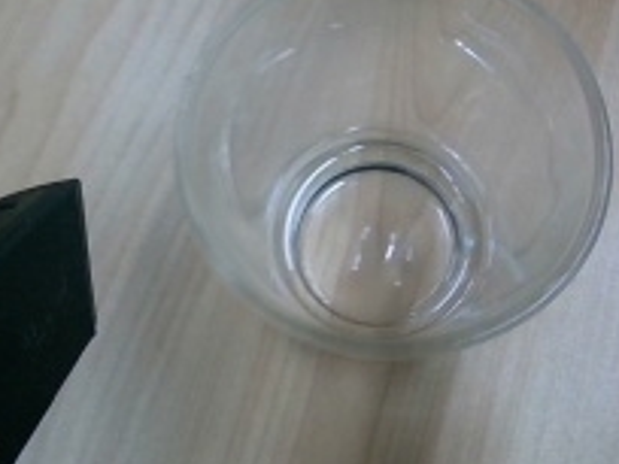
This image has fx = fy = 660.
<question>So how far away from us is the spot at pixel 7,332 in this picture? [cm]</question>
<answer>about 7.6 centimetres</answer>
<question>What depth does the camera see the spot at pixel 402,225 at? [cm]</question>
<answer>about 19.1 centimetres</answer>
<question>Quick sanity check: the spot at pixel 180,316 more than 14 centimetres out from the camera? (Y/N)</question>
<answer>Y</answer>
<question>How far into the scene is the spot at pixel 456,244, counting from the camera? [cm]</question>
<answer>about 18.8 centimetres</answer>
<question>Estimate depth: the spot at pixel 47,356. [cm]</question>
<answer>about 8.4 centimetres</answer>
<question>I'd like the distance from the camera to the spot at pixel 559,462. [cm]</question>
<answer>about 17.3 centimetres</answer>
<question>Please tell me the depth of the spot at pixel 608,401 as seen from the camera. [cm]</question>
<answer>about 17.6 centimetres</answer>
